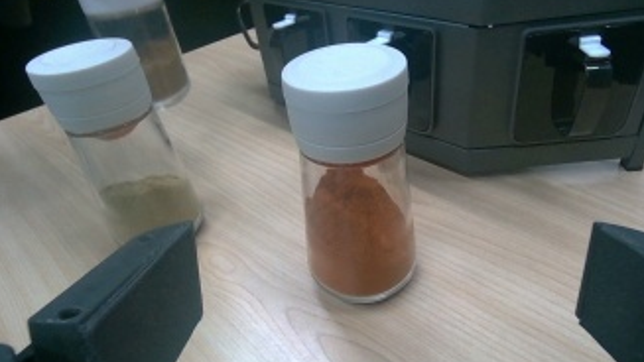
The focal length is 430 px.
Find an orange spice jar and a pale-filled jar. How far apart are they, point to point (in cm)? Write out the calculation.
Orange spice jar: pixel (345, 79), depth ≈ 18.5 cm
Pale-filled jar: pixel (85, 75), depth ≈ 23.1 cm
Difference in the image plane ≈ 14.2 cm
Depth difference = 23.1 - 18.5 = 4.6 cm
Straight-line distance = √(difference in the image plane² + depth difference²) = √(14.2² + 4.6²) = 14.9 cm
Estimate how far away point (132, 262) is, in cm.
7.5
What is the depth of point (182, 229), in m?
0.089
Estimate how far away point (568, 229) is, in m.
0.298
